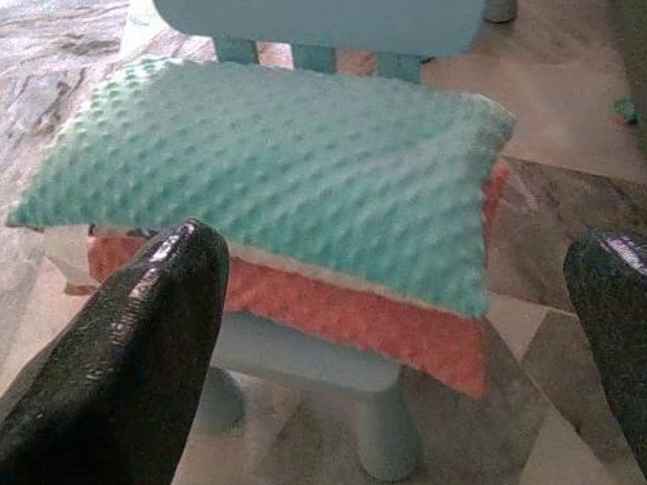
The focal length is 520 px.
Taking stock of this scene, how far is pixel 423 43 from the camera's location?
1.619ft

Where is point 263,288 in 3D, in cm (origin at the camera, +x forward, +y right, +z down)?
(49.4, -5.6, 4.2)

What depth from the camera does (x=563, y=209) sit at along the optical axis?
0.938 metres

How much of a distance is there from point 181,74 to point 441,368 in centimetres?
37.4

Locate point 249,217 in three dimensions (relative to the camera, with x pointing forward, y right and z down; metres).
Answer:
(0.429, -0.061, -0.021)

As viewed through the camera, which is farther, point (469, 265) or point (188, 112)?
point (188, 112)

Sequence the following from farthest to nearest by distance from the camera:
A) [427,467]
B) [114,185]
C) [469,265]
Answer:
[427,467] → [114,185] → [469,265]

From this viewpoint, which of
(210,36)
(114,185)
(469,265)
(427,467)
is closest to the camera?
(469,265)

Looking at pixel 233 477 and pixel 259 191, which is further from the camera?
pixel 233 477

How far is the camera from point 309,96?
463 millimetres

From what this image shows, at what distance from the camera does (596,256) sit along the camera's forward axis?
0.089 meters

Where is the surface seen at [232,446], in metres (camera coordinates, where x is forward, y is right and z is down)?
(0.785, -0.131, 0.294)

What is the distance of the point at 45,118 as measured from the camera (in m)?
1.286

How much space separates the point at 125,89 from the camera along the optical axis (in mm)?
516

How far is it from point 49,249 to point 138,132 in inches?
5.59

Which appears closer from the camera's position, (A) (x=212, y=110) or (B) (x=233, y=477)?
(A) (x=212, y=110)

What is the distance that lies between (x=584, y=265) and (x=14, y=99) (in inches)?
60.70

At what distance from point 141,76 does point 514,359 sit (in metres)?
0.649

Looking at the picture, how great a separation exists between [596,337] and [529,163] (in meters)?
1.000

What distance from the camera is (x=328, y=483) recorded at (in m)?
0.740

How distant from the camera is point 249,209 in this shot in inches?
16.82

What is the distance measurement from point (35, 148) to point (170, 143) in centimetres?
94.1

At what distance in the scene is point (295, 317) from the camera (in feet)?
1.620
